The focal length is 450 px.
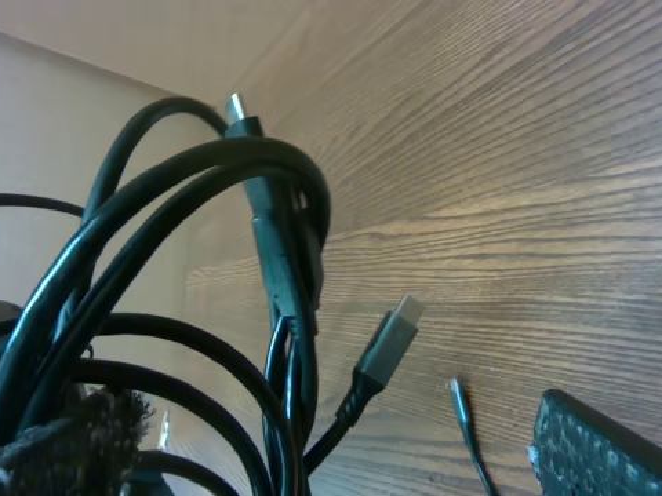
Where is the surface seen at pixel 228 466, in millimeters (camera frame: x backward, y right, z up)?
(-633, -144, -308)

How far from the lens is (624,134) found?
242 millimetres

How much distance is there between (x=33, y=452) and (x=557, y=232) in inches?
10.73

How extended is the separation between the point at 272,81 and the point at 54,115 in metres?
0.484

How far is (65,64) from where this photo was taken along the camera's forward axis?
2.986 ft

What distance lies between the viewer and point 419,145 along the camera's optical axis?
0.390m

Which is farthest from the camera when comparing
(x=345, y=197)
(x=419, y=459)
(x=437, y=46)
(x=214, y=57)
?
(x=214, y=57)

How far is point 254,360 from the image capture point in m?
0.615

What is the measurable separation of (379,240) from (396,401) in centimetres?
14.3

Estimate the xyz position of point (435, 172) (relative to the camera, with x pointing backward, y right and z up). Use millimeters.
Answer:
(-367, 86, 62)

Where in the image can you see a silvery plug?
(390, 335)

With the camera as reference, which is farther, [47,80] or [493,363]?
[47,80]

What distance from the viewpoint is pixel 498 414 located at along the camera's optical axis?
281 mm

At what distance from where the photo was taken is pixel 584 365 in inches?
9.47

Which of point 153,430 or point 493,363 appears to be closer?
point 493,363

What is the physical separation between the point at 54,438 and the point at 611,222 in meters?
0.264

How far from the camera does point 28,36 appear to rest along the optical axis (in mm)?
830

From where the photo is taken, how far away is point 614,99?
0.249 metres
